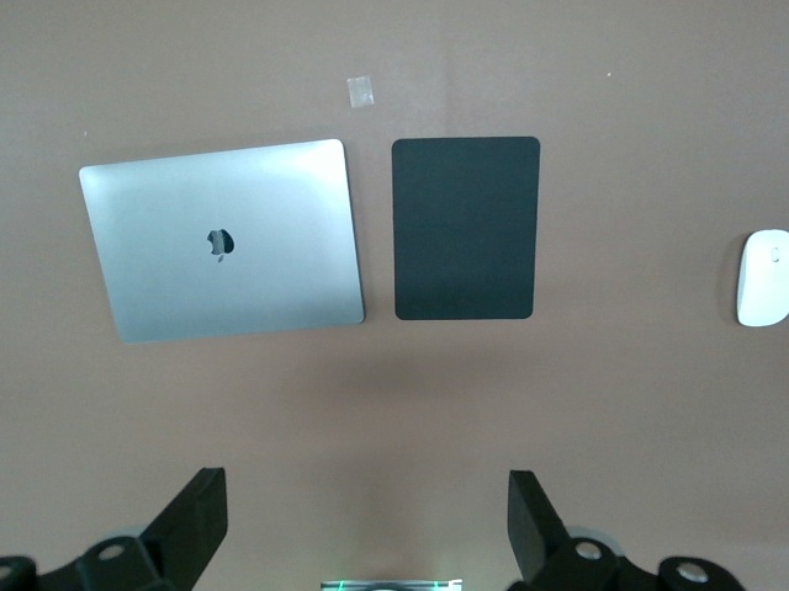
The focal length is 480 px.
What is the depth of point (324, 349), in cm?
58.7
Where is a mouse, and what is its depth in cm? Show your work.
Location: (762, 277)
Endpoints: (761, 230), (761, 326)
Apparent size = 326 - 230 = 96 px
Real size ≈ 11.4 cm
Distance = focal length * real size / apparent size = 480 * 11.4 / 96 = 57.0 cm
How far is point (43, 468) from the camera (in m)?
0.64
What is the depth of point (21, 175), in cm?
54.7
